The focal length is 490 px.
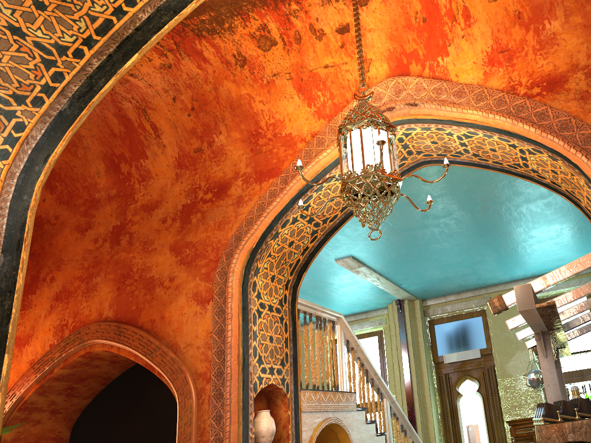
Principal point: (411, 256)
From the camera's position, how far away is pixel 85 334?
5.50m

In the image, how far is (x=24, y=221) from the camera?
3127mm

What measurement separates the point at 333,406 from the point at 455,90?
4.15m

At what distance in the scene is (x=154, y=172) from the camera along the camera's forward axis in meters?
5.77

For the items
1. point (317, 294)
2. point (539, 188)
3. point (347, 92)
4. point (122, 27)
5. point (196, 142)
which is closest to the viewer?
point (122, 27)

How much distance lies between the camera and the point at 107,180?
594 cm

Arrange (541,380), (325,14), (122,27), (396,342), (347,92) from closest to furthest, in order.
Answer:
(122,27) → (325,14) → (347,92) → (541,380) → (396,342)

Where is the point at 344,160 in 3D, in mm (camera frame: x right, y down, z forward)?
(-530, -724, 3679)

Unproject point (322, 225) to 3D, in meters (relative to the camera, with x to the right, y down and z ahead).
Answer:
(-1.10, -0.38, 5.90)

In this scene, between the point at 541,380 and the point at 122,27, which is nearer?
the point at 122,27

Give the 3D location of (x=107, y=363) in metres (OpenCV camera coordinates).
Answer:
(-3.66, 1.28, 5.89)

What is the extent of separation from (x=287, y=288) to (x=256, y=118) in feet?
6.49

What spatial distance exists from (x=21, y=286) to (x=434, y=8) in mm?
3934

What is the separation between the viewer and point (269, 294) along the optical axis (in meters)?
5.56

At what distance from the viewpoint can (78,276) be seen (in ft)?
19.2

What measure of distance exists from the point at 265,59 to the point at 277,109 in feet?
1.66

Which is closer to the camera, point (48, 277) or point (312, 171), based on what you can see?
point (312, 171)

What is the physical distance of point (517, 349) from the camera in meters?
11.6

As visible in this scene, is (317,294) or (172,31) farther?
(317,294)

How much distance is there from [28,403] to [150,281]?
2.04 metres

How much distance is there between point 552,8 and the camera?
446 cm

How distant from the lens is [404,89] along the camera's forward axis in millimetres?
4862

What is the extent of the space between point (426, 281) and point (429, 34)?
22.6 ft
